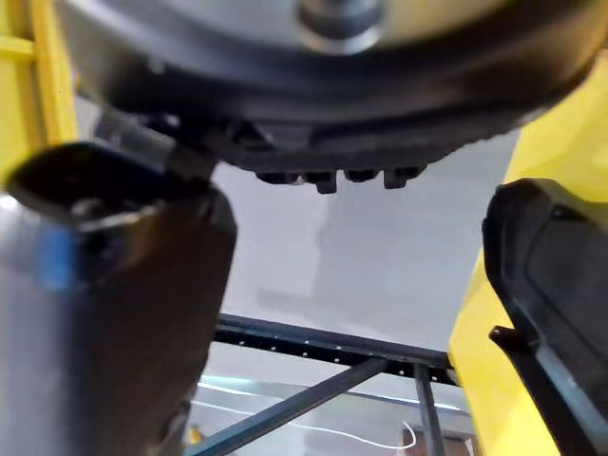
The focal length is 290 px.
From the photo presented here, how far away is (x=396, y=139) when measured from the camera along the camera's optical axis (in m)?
0.060

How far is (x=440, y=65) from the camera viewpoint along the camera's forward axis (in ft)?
0.158

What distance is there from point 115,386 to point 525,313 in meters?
0.147

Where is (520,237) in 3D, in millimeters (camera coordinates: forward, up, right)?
(116, -2, 85)

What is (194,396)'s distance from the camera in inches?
2.85

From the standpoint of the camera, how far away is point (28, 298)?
4.2cm

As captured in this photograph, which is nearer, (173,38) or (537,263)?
(173,38)

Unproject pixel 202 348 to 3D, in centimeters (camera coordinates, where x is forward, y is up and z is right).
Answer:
(6.9, -2.8, -2.6)

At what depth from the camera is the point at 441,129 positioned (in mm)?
61

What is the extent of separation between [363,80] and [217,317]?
0.063 m

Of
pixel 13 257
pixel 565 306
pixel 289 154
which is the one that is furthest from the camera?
pixel 565 306

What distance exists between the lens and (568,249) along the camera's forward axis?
0.102m

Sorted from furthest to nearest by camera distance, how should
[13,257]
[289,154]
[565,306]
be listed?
1. [565,306]
2. [289,154]
3. [13,257]

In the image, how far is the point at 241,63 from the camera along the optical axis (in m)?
0.047

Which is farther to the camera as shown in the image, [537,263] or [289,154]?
[537,263]

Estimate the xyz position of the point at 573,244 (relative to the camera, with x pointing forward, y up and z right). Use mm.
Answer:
(100, -4, 92)

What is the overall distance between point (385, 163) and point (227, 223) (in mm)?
41

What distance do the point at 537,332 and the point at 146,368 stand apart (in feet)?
0.477

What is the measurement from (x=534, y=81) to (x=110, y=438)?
0.105 meters

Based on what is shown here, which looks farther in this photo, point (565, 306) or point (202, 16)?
point (565, 306)

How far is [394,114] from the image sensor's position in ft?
0.177

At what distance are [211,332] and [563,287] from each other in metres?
0.124

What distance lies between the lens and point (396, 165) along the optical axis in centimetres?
7.4
